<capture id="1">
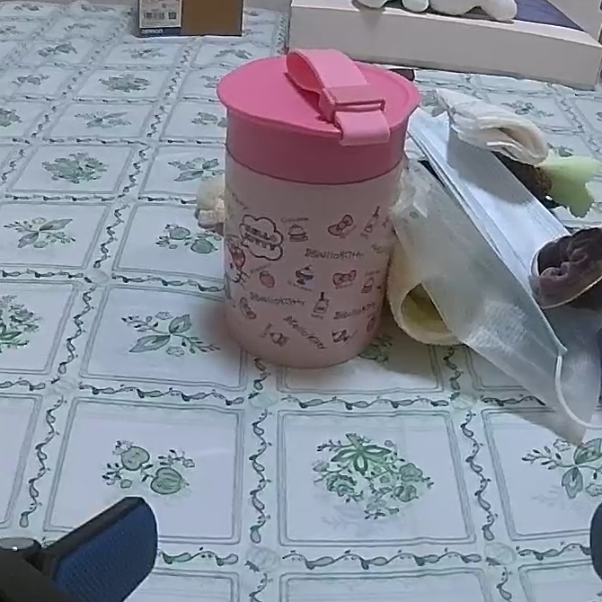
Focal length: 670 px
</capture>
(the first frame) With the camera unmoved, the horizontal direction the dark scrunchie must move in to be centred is left.
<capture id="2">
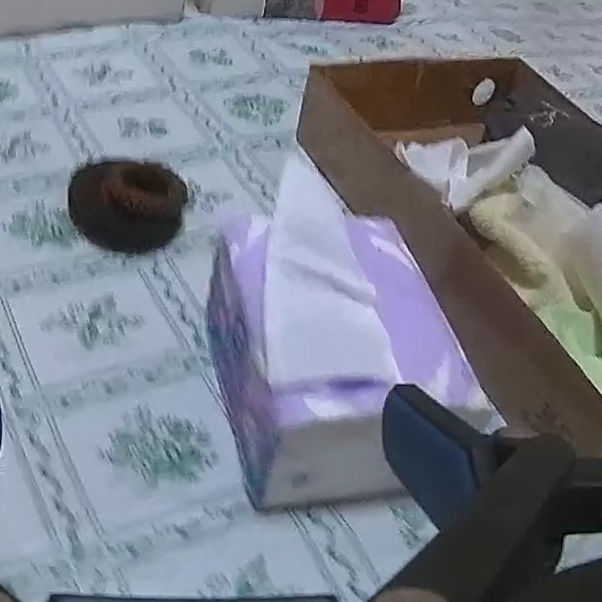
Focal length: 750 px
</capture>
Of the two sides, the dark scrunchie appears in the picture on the left.
